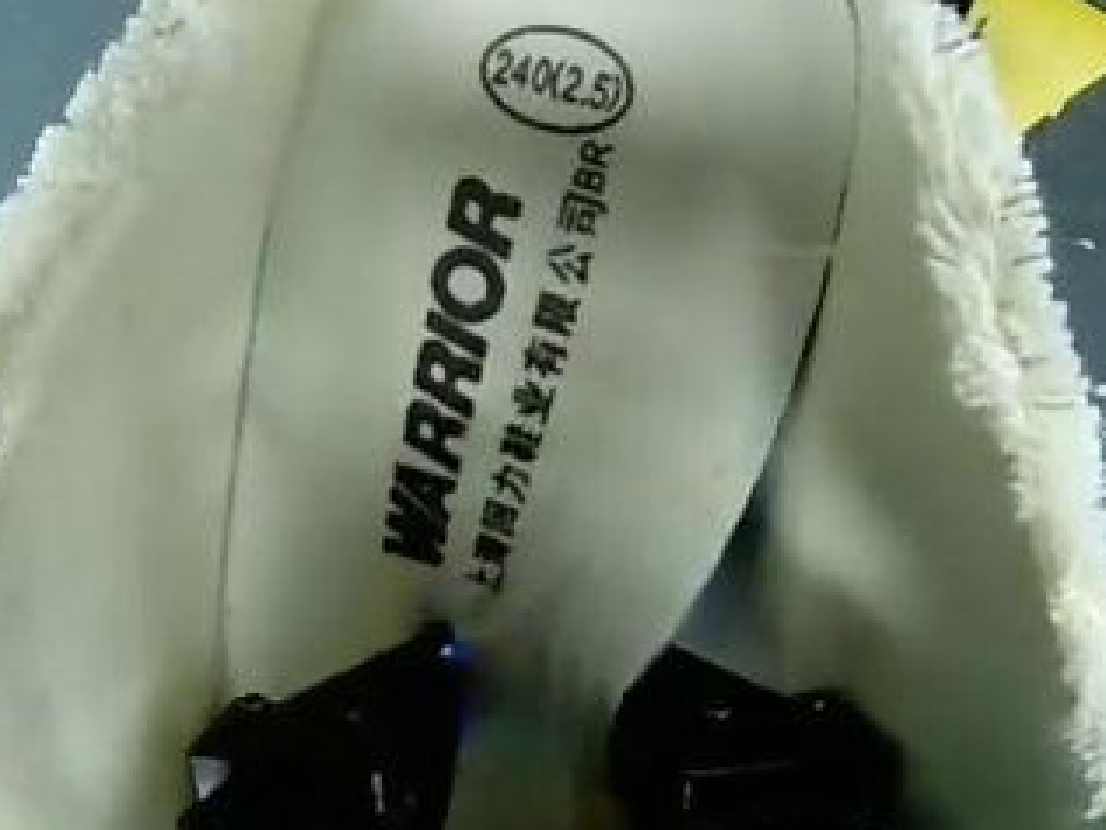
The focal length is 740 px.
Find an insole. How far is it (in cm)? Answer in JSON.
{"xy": [554, 211], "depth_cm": 8.2}
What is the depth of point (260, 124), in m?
0.076
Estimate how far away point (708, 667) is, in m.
0.084
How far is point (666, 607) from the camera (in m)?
0.090
